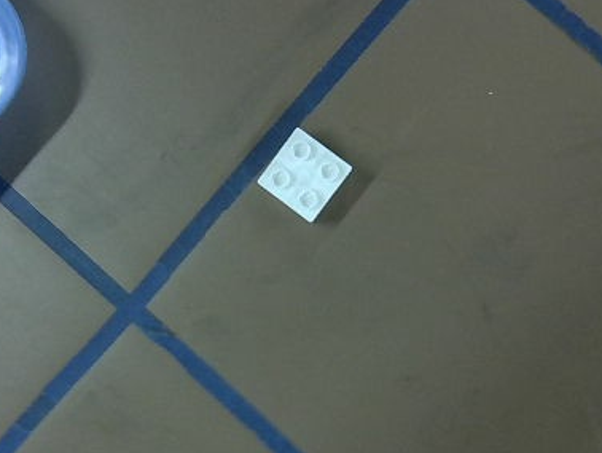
(1) Give me the depth of point [180, 413].
Solution: 14.3 inches
(2) If I'm looking through this camera, how far away is point [566, 145]?
Solution: 14.0 inches
(3) Tell me the distance from the viewpoint to point [118, 271].
Solution: 14.4 inches
(4) Measure how far point [180, 413] and point [118, 271] are from each other.
Solution: 3.0 inches
(5) Along the viewing direction, how far away is point [459, 323]?
Solution: 14.1 inches
(6) If you measured straight from point [155, 211] to point [160, 31] with a ruler, what would you get?
Solution: 3.5 inches
